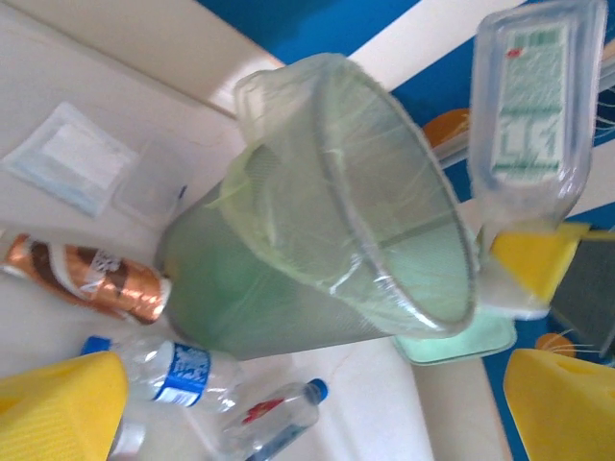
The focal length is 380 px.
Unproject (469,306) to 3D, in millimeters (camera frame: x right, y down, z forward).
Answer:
(154, 74, 359)

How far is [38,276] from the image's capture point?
0.32 metres

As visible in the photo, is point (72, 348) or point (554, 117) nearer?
point (554, 117)

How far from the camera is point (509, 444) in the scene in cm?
69.9

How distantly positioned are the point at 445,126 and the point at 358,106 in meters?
0.48

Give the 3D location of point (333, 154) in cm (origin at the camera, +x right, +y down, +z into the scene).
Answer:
(1.7, -5.1, 25.5)

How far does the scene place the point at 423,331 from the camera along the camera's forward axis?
0.984ft

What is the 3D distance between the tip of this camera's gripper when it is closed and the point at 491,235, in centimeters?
15.8

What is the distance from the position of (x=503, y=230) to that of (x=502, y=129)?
2.08 inches

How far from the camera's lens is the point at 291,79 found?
0.30m

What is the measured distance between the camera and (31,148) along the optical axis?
15.00 inches

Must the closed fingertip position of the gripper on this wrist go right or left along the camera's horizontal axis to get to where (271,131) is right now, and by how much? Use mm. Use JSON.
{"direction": "left", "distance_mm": 28}

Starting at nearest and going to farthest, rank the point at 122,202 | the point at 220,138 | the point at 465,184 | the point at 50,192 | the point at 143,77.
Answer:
1. the point at 50,192
2. the point at 122,202
3. the point at 143,77
4. the point at 220,138
5. the point at 465,184

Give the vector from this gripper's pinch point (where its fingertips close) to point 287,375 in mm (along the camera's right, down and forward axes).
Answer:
(-30, 169, 436)

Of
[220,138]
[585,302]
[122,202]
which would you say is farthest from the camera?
[220,138]

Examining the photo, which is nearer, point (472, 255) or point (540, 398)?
point (540, 398)

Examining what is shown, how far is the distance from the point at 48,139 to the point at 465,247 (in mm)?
471

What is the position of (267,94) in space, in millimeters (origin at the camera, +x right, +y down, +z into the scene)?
(-31, -103, 286)

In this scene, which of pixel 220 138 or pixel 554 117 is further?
pixel 220 138

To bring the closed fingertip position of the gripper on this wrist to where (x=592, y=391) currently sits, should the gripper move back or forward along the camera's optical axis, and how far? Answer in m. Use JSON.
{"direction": "back", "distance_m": 0.025}

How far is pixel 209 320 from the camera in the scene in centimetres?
38.7

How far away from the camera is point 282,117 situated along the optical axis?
271 mm

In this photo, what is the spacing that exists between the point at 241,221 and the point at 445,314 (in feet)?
0.67

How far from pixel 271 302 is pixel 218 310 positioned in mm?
73

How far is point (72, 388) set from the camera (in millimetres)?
75

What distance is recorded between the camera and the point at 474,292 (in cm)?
37.8

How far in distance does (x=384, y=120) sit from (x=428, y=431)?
0.63 meters
